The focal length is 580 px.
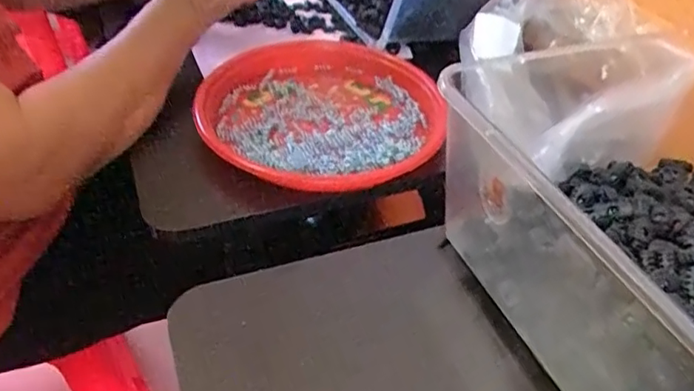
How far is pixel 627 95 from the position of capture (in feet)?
1.570

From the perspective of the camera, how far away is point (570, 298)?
14.82 inches

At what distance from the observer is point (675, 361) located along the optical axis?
1.029ft

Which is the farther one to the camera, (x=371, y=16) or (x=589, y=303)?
(x=371, y=16)

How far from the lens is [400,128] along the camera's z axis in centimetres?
58.2

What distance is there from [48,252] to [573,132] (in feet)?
1.718

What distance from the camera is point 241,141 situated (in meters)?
0.557

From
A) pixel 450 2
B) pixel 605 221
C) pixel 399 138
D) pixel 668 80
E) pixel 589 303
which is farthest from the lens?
pixel 450 2

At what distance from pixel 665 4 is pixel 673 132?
0.138m

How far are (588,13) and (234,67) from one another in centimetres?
37.9

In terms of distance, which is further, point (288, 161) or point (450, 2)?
point (450, 2)

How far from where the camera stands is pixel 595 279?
0.367 m

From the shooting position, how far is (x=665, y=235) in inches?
15.47

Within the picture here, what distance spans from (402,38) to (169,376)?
27.28 inches

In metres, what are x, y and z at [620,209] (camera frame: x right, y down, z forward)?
(0.203, 0.011, 0.430)

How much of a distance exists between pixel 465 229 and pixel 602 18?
285 millimetres

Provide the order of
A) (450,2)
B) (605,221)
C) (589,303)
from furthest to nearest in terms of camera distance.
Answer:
(450,2) > (605,221) > (589,303)

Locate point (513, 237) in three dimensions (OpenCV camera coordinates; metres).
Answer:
(0.129, 0.032, 0.445)

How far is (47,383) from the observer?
858 mm

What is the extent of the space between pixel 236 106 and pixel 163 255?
18.7 cm

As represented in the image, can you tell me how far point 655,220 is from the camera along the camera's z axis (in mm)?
411

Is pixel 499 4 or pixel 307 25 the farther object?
pixel 307 25

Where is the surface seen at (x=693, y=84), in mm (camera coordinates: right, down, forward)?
(317, -102, 528)
